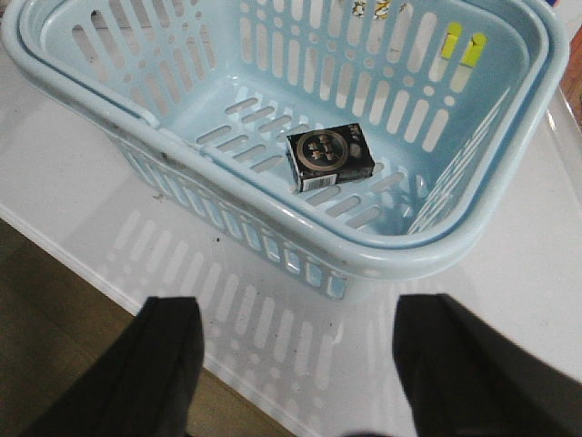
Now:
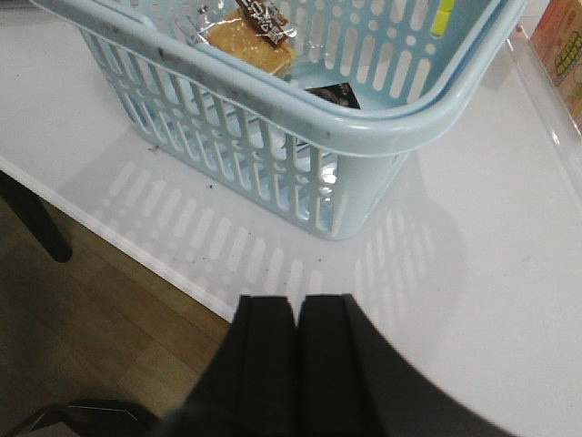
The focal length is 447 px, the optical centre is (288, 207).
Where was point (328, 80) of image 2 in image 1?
[338, 119]
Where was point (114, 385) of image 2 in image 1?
hidden
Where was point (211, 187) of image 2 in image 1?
[218, 240]
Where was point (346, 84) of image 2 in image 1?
[357, 125]
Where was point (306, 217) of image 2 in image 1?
[318, 284]
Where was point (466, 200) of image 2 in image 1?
[482, 255]
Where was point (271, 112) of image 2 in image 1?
[284, 231]
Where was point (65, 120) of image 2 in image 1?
[67, 163]
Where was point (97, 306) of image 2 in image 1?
[106, 305]
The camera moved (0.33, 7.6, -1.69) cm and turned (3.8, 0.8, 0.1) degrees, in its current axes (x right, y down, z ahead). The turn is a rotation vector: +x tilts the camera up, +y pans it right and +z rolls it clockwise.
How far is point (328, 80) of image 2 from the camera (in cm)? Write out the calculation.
Match in image 1: (338, 119)
Lens distortion: small
Corrected for the turn = (338, 119) rotated by (-3.8, -0.8, -0.1) degrees = (331, 149)
Shift in y = 149 - 80 = 69 px
Pixels from centre = 149 - 207 = -58 px
Depth = (focal length × move down - pixels from centre × move ahead) / shift = (447 × 7.6 - (-58) × (-1.69)) / 69 = (3397.2 - 98.02) / 69 = 3299.18 / 69 = 47.8 cm
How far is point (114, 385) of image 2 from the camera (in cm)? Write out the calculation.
Match in image 1: hidden, so can't triangulate
Depth ≈ 105.3 cm
